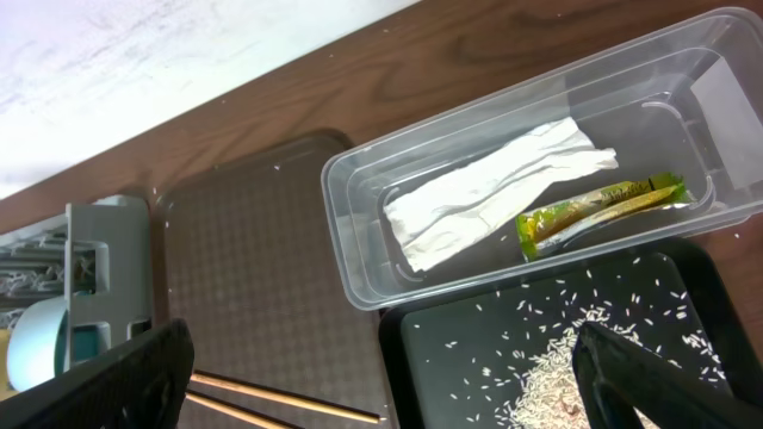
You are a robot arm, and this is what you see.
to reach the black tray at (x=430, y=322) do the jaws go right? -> Yes.
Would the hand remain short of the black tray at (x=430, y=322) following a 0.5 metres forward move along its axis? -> No.
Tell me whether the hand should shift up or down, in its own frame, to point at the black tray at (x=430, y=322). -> Down.
